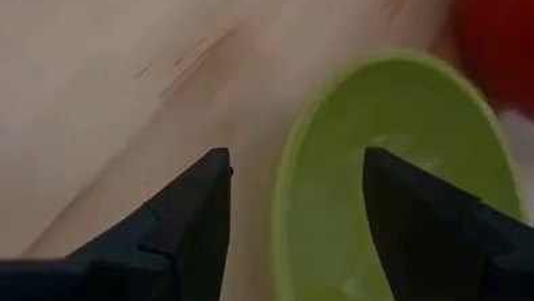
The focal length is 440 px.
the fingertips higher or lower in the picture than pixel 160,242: Higher.
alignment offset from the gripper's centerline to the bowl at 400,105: Right by 7 cm, down by 5 cm.
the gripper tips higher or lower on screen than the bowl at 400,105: Lower.
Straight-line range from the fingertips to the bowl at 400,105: 18 cm.
